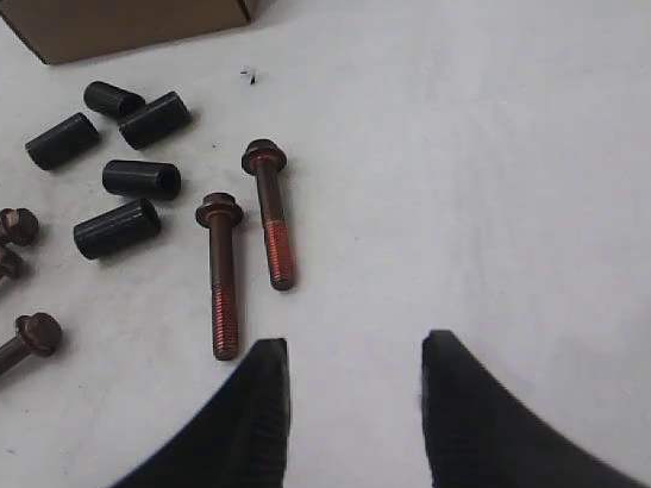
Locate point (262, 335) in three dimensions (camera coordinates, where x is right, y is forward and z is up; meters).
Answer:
(-0.024, 0.222, -0.034)

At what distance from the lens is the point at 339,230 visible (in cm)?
23.9

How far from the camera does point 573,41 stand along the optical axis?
10.32 inches

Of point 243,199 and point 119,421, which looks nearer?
point 119,421

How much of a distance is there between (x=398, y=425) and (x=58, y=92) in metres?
0.290

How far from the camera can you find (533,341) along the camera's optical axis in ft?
0.626

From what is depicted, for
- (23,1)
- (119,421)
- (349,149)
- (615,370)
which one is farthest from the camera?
(23,1)

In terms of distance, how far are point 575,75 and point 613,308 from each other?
114 mm

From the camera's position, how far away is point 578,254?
0.202 meters

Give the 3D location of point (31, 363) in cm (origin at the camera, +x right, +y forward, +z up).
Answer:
(-11.9, 24.6, -4.8)

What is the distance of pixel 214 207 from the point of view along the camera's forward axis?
9.82 inches

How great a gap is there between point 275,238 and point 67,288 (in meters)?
0.099

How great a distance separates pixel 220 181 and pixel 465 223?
0.118 metres

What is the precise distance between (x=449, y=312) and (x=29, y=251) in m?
0.201

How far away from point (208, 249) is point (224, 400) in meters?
0.160

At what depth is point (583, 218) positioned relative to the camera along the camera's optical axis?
0.689 feet

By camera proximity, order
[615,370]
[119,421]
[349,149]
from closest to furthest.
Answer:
[615,370]
[119,421]
[349,149]

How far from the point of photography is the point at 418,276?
0.217m

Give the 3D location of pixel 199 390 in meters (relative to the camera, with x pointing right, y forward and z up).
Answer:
(-0.046, 0.217, -0.053)

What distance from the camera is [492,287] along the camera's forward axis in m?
0.206

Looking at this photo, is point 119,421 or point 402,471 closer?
point 402,471

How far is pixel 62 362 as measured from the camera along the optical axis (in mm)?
242

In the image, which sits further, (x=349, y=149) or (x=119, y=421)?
(x=349, y=149)
